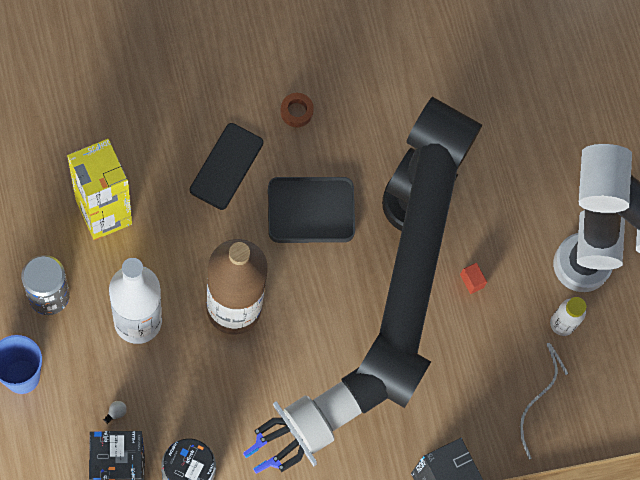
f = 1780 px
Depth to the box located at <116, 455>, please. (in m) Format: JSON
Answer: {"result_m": 2.57}
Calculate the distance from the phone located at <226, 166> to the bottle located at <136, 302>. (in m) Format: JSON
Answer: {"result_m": 0.38}
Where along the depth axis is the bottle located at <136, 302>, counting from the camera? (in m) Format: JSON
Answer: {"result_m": 2.63}
